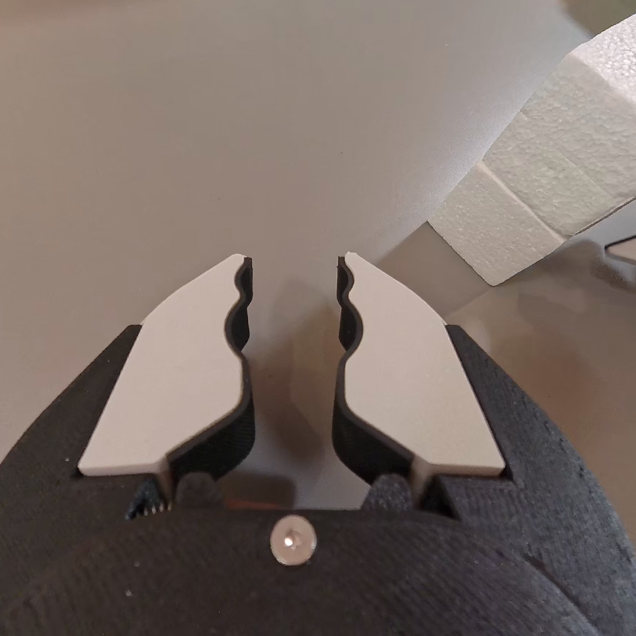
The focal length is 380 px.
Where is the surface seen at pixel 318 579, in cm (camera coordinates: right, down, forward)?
(0.0, 3.2, 5.0)

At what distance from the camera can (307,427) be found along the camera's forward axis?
6.26 inches

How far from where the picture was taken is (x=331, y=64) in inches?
8.87

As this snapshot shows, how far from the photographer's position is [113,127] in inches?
7.06

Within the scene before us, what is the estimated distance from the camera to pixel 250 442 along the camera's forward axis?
0.260ft

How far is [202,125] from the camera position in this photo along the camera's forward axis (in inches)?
7.54

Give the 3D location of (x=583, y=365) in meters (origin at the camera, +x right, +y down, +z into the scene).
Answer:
(0.131, 0.022, 0.197)

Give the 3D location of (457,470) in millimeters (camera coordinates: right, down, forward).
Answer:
(23, 25, 66)

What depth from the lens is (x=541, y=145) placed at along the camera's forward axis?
0.447 ft

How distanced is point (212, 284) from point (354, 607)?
0.263 feet

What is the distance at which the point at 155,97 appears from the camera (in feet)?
0.62

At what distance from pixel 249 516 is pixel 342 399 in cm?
2.8

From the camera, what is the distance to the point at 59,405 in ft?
0.24

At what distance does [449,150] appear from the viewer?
223 mm
